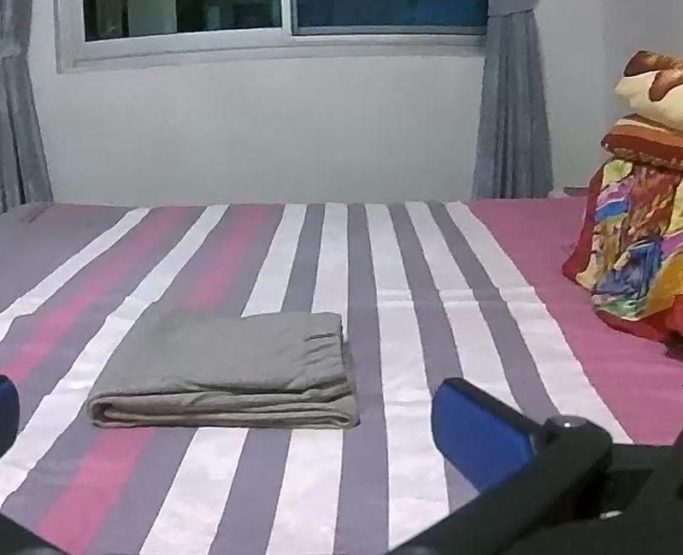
In this image, the depth of the bed at (527, 251) is roughly 4.2 feet.
From the viewpoint of this photo, the spot at (134, 461) is 1.9 feet away.
The spot at (68, 156) is at a depth of 7.4 feet.
